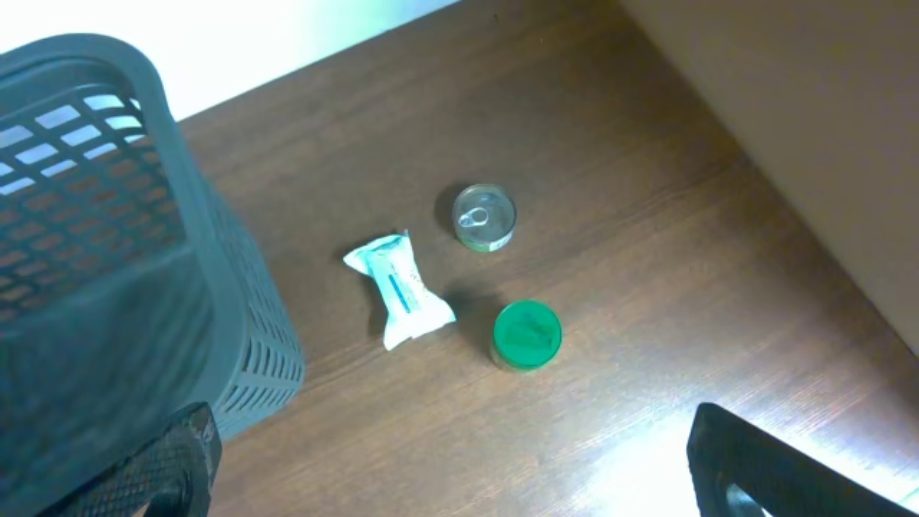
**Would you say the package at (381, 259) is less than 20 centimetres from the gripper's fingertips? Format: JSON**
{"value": false}

